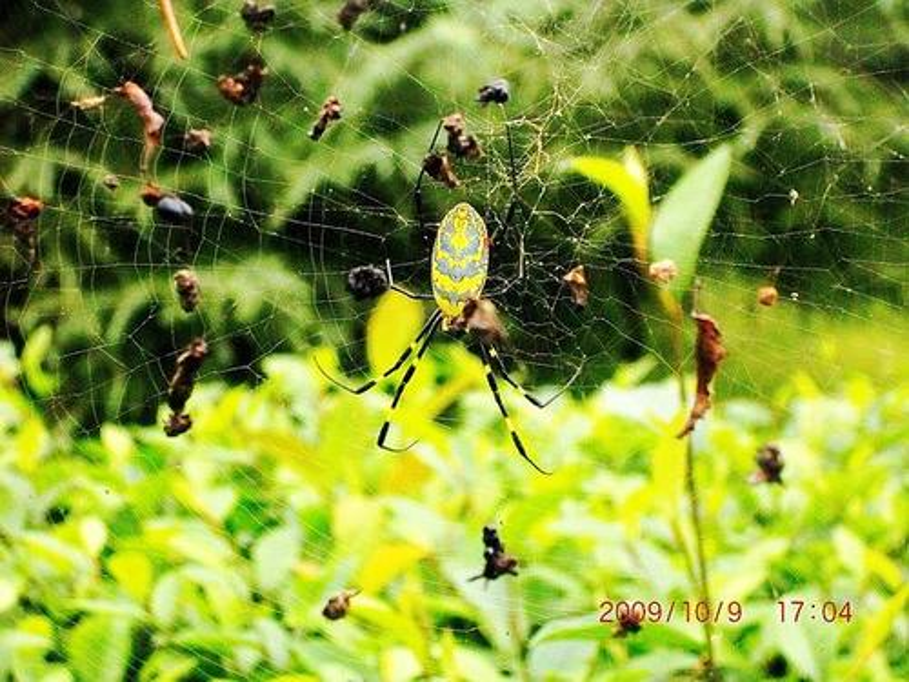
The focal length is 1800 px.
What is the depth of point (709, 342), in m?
0.257
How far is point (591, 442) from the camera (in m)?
0.418
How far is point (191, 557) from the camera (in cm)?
35.5
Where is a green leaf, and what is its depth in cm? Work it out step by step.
Location: (689, 215)
Opposite edges: (669, 290), (720, 146)
Span in the image = sqrt((720 - 669)^2 + (290 - 146)^2) = 153 px
Physical span: about 2.3 cm
Distance from the camera = focal length * physical span / span in the image = 1800 * 2.3 / 153 = 27.1 cm
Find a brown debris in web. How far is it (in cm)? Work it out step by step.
Location: (704, 368)
Opposite edges: (686, 435), (711, 319)
Span in the image = sqrt((711 - 686)^2 + (435 - 319)^2) = 119 px
Physical span: about 1.7 cm
Distance from the camera = focal length * physical span / span in the image = 1800 * 1.7 / 119 = 25.7 cm
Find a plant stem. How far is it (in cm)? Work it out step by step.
Location: (700, 555)
Opposite edges: (688, 437), (713, 679)
Span in the image = sqrt((713 - 688)^2 + (679 - 437)^2) = 243 px
Physical span: about 3.9 cm
Distance from the camera = focal length * physical span / span in the image = 1800 * 3.9 / 243 = 28.9 cm
